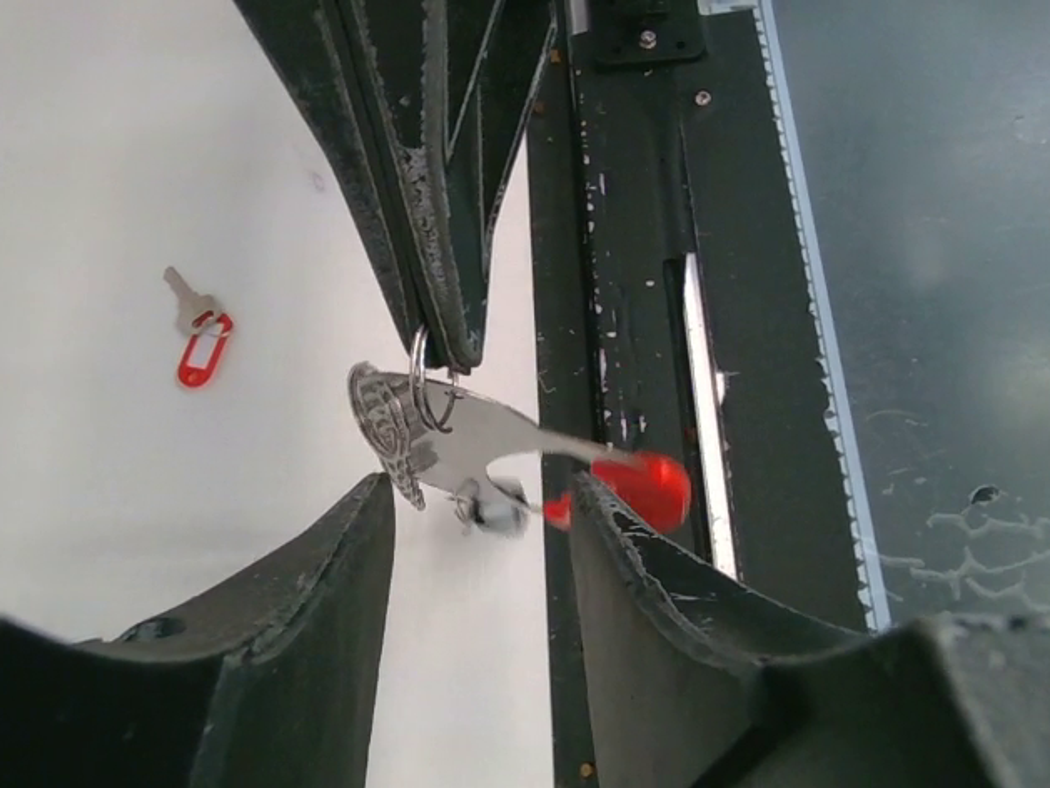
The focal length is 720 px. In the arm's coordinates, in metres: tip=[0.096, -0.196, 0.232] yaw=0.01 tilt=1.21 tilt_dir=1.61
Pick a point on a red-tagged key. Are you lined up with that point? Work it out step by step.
Red-tagged key: pixel (206, 343)
Going straight down, the gripper lands at: (523, 581)
Offset right in the picture ≈ -0.184 m
Offset up in the picture ≈ 0.138 m
Picture right, in the arm's axes = (cos(yaw), sin(yaw)) = (cos(0.01), sin(0.01)) = (1.000, 0.010)
Picture up, in the arm's axes = (-sin(yaw), cos(yaw)) = (-0.010, 1.000)
Move = offset right × picture right + offset up × picture up = -0.184 × (1.000, 0.010) + 0.138 × (-0.010, 1.000) = (-0.185, 0.136) m
Goal = tip + move = (0.096, -0.196) + (-0.185, 0.136) = (-0.089, -0.060) m
Length of the move = √((-0.185)² + 0.136²) = 0.230 m
Lined up (within 0.02 m)? 0.230 ≥ 0.02, so no
